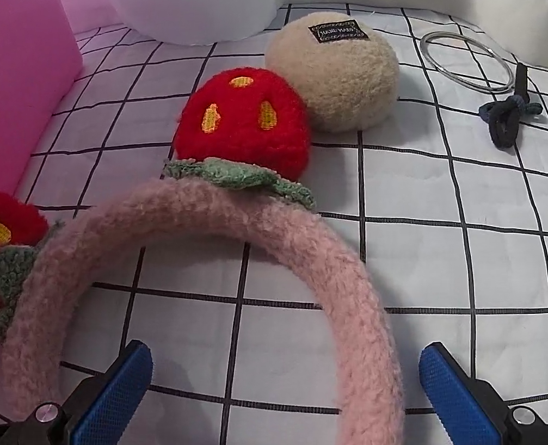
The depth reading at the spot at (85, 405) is 68 mm.
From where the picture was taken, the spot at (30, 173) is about 173 mm away.
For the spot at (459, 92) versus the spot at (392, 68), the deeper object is the spot at (459, 92).
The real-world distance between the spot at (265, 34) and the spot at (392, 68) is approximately 117 mm.
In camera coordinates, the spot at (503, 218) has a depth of 133 mm.
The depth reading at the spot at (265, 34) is 214 mm.
